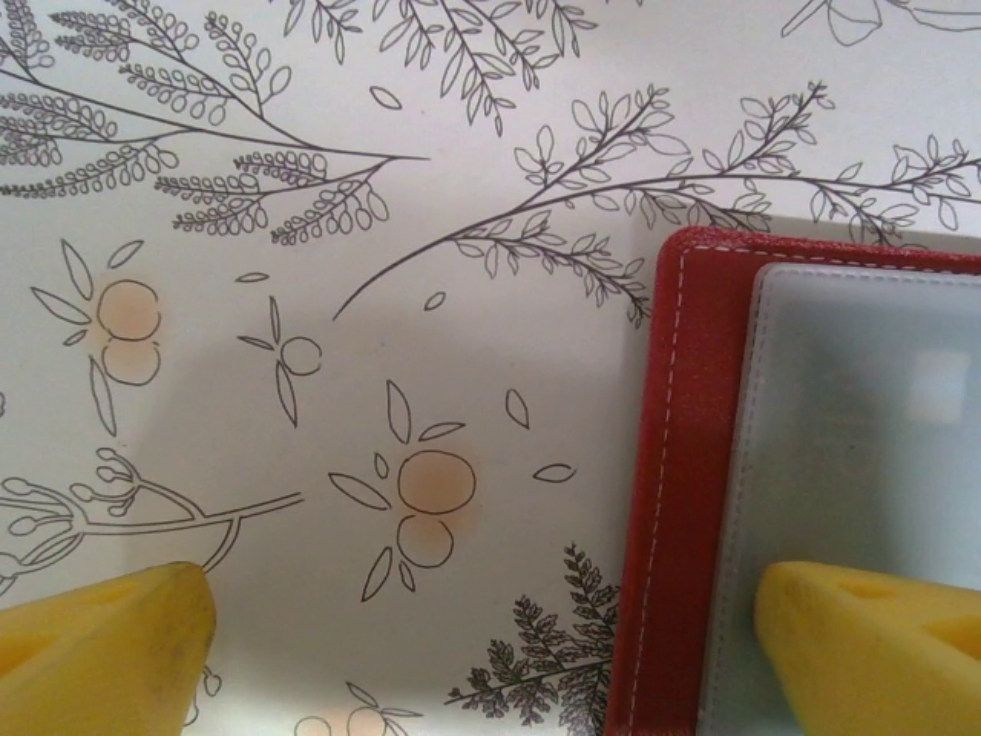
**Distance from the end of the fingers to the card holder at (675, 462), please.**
The fingertips are 0.033 meters from the card holder at (675, 462).

